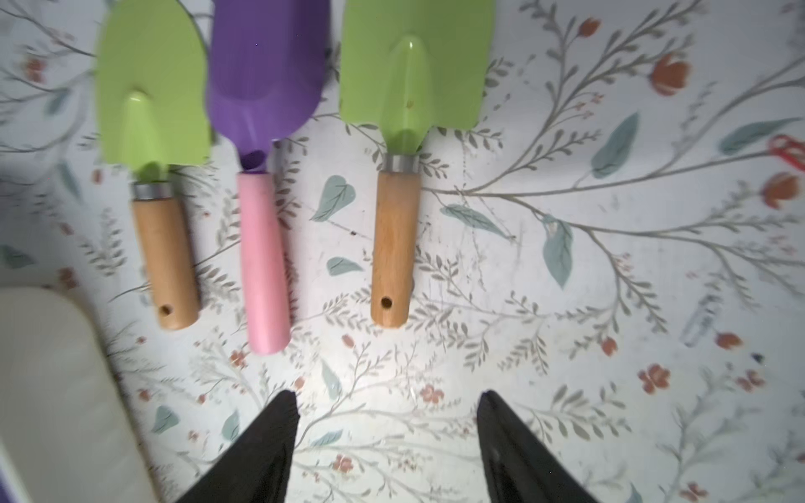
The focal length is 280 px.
Aiming the end effector at the purple scoop at 265,66 requires, in the camera image, a move up.
The forward distance from the fingertips along the approach axis to the purple scoop at 265,66 is 9 cm.
The off-center distance of the purple scoop at 265,66 from the gripper centerline is 6 cm left.
